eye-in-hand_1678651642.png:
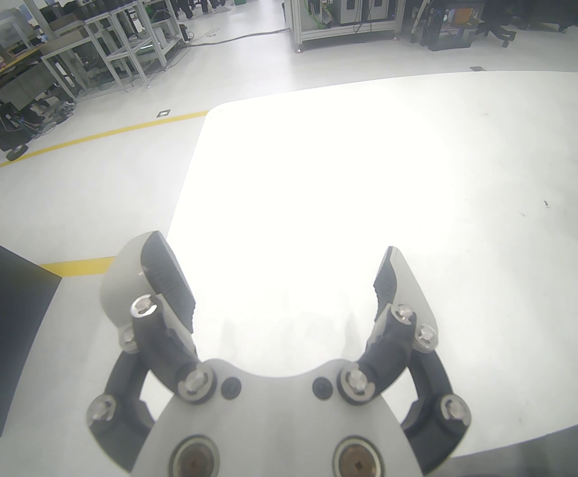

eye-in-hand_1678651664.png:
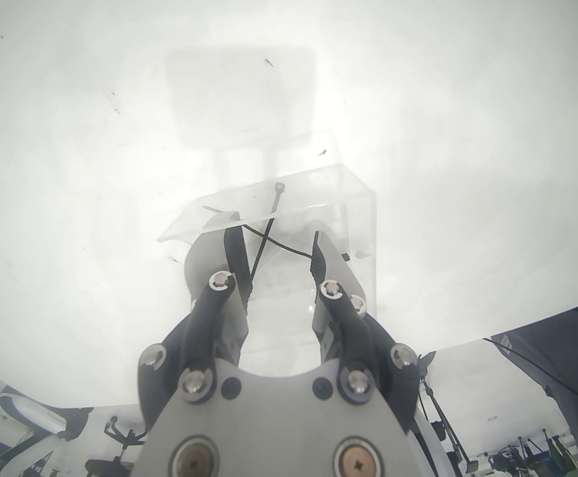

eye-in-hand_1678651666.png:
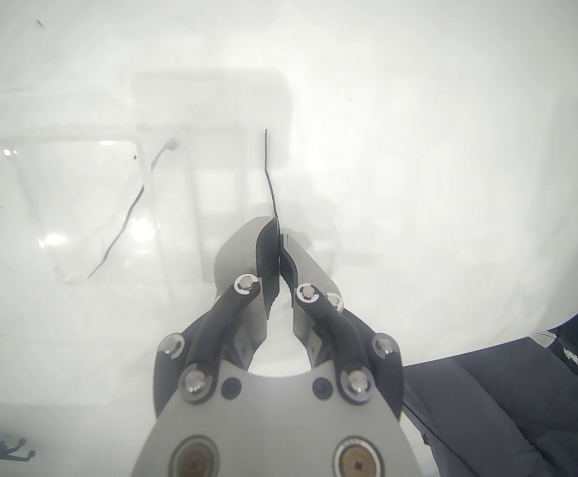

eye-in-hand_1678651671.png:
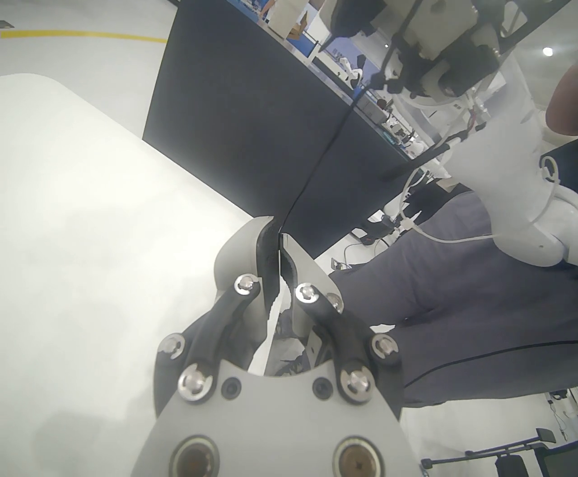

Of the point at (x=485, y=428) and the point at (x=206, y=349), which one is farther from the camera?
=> point at (x=485, y=428)
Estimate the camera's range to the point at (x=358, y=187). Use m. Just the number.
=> 0.65
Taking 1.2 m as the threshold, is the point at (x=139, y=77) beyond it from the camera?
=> Yes.
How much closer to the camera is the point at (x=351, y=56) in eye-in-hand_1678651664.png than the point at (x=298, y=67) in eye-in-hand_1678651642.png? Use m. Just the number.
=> 2.28
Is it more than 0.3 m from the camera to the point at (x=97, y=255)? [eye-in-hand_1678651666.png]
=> No.
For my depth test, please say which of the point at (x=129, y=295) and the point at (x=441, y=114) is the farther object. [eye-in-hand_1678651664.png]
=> point at (x=129, y=295)
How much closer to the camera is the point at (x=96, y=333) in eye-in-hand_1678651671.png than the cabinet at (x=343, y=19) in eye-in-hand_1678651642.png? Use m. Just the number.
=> 2.14
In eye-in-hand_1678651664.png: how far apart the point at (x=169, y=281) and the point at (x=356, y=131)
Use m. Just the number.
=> 0.19
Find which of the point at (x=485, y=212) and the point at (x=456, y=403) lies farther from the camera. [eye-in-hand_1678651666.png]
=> point at (x=456, y=403)
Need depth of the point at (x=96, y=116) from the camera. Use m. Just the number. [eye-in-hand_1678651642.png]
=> 2.69
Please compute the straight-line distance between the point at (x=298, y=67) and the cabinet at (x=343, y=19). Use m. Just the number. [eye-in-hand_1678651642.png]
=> 0.80
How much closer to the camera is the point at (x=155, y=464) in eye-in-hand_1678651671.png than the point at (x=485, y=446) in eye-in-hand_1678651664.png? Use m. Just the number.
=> 2.20
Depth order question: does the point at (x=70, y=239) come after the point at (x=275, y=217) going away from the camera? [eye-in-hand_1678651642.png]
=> Yes.
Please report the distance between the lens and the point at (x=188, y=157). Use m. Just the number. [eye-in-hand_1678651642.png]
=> 1.77
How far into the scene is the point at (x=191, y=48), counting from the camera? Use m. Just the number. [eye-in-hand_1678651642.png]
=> 3.63
